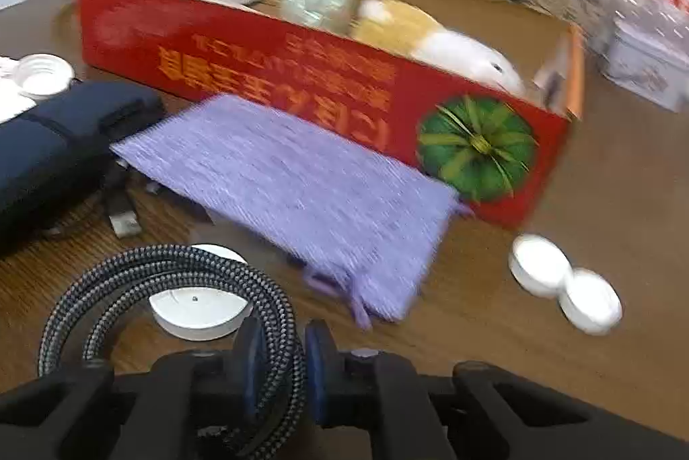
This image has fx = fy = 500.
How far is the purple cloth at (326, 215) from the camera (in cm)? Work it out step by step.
Physical span ≈ 14.2 cm
Edge pixels: (151, 128), (428, 266)
Span in pixels = √((428 - 151)² + (266 - 128)²) = 309 px
Depth = focal length · physical span / span in pixels = 500 · 14.2 / 309 = 23.0 cm
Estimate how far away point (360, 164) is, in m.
0.248
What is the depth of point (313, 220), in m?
0.205
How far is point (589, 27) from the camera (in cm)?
47.6
